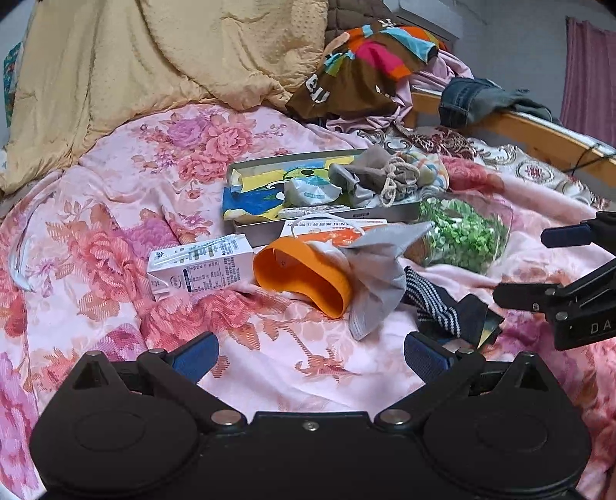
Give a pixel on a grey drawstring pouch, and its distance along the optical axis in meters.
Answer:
[385, 173], 0.398 meters

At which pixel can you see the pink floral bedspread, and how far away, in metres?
(116, 239), 0.304 metres

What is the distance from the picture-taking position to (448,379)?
7.5 cm

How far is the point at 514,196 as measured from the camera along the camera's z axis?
409mm

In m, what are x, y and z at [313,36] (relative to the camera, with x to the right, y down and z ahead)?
(0.005, -0.762, 0.731)

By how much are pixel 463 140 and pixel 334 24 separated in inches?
25.59

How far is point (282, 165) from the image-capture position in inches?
22.32

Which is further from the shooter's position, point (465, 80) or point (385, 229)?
point (465, 80)

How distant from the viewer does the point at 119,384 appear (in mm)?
64

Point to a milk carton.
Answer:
(200, 265)

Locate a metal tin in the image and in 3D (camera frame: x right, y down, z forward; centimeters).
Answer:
[293,158], at (-3.8, -22.4, 56.8)

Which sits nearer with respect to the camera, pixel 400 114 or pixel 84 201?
pixel 84 201

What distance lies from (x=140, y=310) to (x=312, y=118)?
731 mm

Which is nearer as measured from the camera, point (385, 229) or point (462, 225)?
point (385, 229)

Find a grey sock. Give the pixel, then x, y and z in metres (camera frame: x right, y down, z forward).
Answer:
(379, 277), at (0.053, 0.009, 0.220)

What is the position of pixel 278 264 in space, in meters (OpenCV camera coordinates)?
(-0.030, -0.002, 0.261)

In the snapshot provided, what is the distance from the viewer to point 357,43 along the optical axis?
2.206 feet

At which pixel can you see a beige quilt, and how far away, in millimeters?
(154,69), 659 millimeters

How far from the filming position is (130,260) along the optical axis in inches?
11.36

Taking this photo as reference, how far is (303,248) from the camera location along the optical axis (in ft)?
0.88

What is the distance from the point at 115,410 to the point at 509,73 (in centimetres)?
329.4

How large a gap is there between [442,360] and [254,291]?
7.81 inches

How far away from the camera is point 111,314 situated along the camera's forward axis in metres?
0.20
